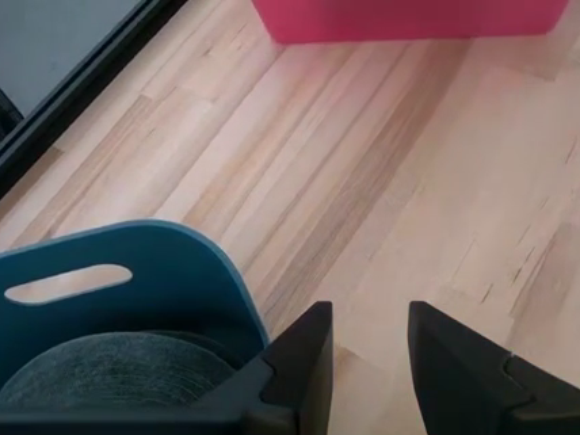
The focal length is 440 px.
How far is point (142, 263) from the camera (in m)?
0.21
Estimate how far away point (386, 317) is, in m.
0.27
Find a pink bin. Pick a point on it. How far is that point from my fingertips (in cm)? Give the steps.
Where the fingertips would meet: pixel (373, 325), depth ≈ 11.0 cm
Pink bin: pixel (304, 21), depth ≈ 35.3 cm
Forward = object depth - fingertip depth = 35.3 - 11.0 = 24.3 cm
Right of the fingertips ≈ -3.3 cm
Down from the fingertips ≈ -20.3 cm
Straight-line distance = √(forward² + right² + down²) = √(24.3² + (-3.3)² + (-20.3)²) = 31.8 cm
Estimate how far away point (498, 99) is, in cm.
32.6
